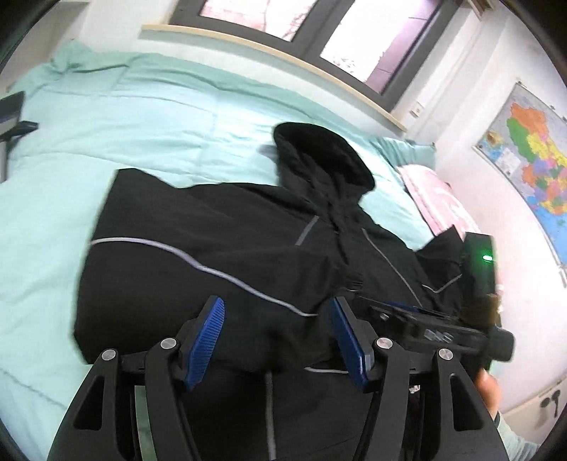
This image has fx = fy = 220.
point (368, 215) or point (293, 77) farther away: point (293, 77)
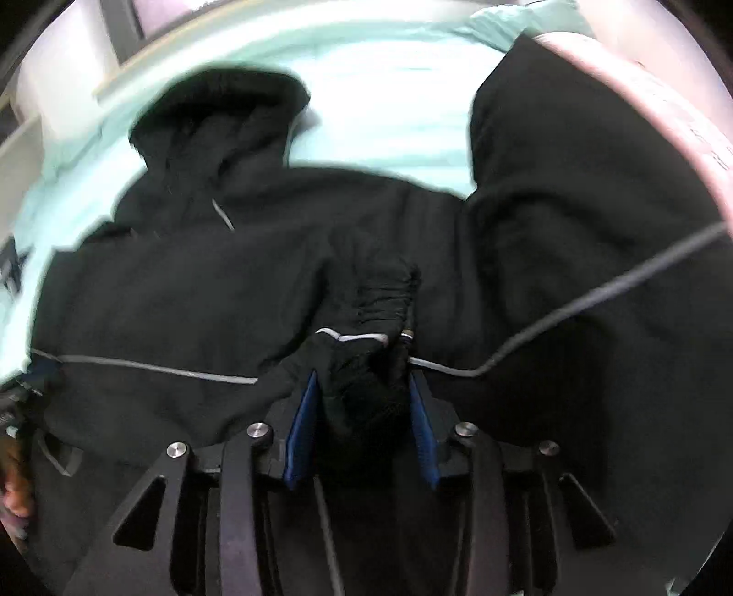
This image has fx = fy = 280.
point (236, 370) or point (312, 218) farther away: point (312, 218)
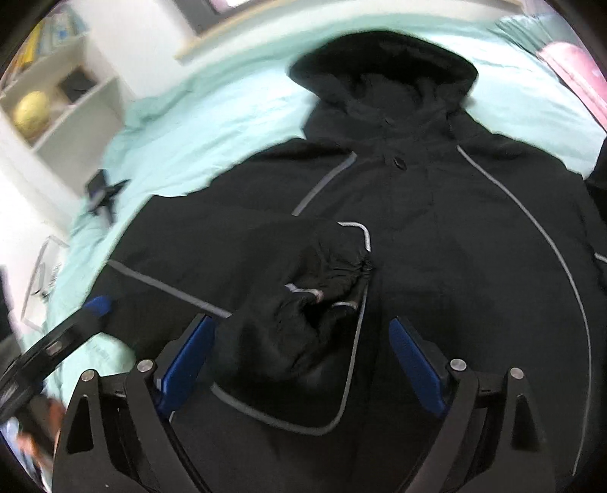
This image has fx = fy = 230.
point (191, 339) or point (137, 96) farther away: point (137, 96)
